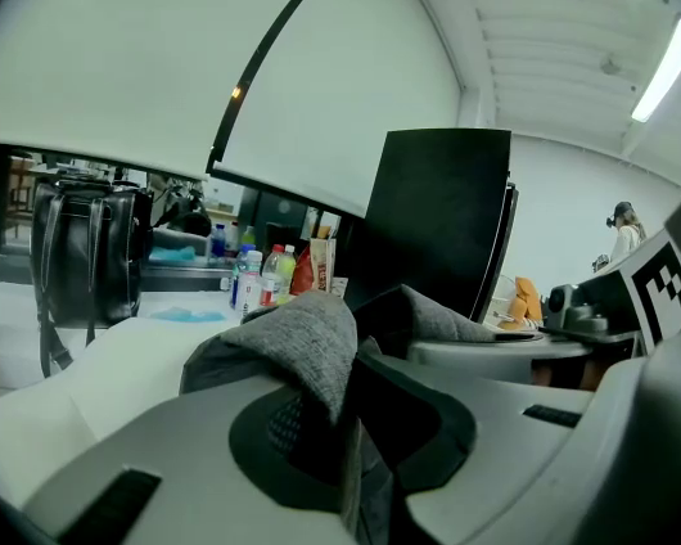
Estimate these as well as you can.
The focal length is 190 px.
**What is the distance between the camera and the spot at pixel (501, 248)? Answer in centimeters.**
~58.2 cm

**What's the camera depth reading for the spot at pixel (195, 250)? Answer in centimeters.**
~87.3 cm

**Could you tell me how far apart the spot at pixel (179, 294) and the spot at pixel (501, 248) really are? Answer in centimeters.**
~111.0 cm

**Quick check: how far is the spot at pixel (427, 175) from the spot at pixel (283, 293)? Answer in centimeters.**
~58.3 cm

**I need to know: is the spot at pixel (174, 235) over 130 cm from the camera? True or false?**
false

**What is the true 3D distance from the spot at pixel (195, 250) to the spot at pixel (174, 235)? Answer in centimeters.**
~13.5 cm

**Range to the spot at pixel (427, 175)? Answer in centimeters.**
~42.6 cm

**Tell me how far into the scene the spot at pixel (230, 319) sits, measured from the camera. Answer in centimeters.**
~49.7 cm

